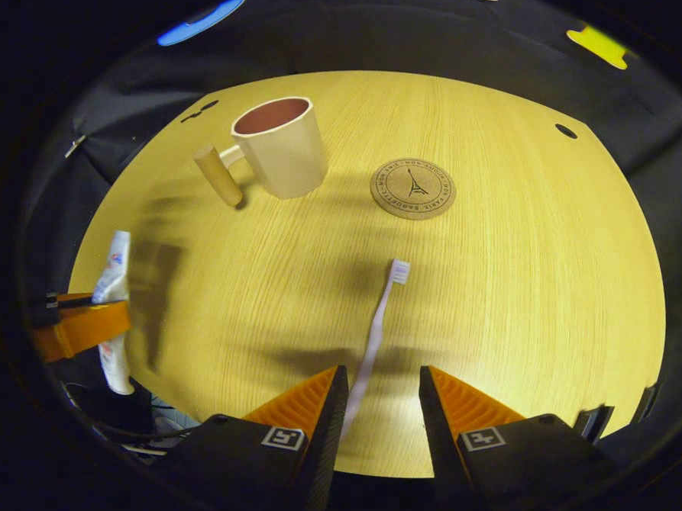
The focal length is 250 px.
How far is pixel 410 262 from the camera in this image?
0.207 m

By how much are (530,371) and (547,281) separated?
10.0 cm

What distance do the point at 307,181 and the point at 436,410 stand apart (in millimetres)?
244

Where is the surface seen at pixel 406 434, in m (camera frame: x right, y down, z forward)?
(0.046, 0.163, 0.142)

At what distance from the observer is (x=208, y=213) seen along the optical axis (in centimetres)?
27.7

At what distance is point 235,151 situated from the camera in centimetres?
18.7

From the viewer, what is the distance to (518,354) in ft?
0.498

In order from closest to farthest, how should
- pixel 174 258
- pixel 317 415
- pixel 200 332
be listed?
pixel 317 415 < pixel 200 332 < pixel 174 258

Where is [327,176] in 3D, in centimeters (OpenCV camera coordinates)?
(-1.8, -10.2, 26.7)

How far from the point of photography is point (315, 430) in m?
0.075

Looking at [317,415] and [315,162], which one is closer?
[317,415]

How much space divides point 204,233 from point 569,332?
411 millimetres

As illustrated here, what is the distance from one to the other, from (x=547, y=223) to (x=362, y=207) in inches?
8.19

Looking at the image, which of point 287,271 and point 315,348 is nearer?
point 315,348

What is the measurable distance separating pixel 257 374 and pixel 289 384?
0.104ft

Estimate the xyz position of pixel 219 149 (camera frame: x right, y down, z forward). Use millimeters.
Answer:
(-210, -201, 340)

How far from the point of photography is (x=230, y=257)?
0.240 meters

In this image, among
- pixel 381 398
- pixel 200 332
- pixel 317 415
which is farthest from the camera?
pixel 200 332

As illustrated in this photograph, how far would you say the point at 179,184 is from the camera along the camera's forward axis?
0.325m

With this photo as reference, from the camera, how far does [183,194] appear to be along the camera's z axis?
12.19 inches

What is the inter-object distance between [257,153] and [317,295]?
0.150m

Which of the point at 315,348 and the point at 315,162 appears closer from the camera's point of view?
the point at 315,348

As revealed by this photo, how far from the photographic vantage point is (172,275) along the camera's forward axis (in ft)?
0.809
